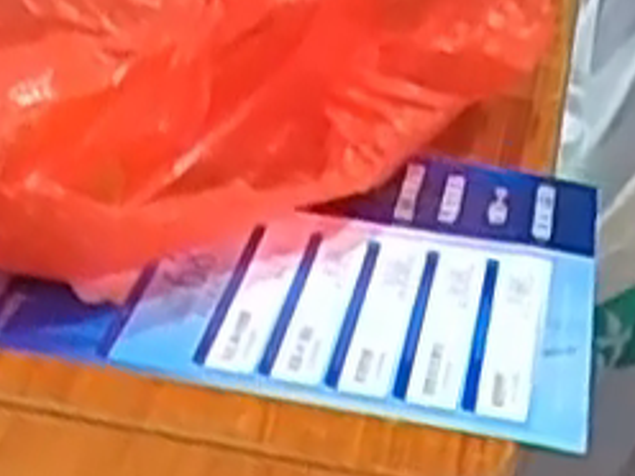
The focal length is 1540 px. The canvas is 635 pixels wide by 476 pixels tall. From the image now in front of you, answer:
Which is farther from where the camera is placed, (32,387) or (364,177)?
(364,177)

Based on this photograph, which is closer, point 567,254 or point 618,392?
point 567,254

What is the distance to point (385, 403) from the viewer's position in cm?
52.1

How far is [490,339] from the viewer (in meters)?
0.578

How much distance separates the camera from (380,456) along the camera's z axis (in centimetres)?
49.7

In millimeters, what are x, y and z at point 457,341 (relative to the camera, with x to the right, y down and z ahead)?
(50, 37, 559)

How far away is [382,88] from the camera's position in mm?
666

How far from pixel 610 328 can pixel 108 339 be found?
1.482 feet

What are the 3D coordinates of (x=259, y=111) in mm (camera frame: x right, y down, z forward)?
(-25, -54, 659)

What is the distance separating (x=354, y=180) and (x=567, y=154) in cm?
50.8

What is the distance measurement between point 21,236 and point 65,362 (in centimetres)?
5.0

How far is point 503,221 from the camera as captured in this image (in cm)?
65.3

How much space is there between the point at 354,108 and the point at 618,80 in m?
0.584

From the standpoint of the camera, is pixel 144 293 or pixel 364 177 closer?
pixel 144 293

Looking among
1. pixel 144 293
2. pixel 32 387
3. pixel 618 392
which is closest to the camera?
pixel 32 387

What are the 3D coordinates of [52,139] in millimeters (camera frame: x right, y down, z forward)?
(-93, -35, 536)

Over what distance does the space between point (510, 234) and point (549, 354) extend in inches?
3.73

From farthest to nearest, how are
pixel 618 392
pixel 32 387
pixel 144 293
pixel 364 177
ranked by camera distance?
pixel 618 392, pixel 364 177, pixel 144 293, pixel 32 387

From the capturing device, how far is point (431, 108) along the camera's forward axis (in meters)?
0.661

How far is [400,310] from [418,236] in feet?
0.217

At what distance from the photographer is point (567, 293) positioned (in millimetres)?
605

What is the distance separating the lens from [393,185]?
0.668 m

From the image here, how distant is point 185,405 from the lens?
1.674ft
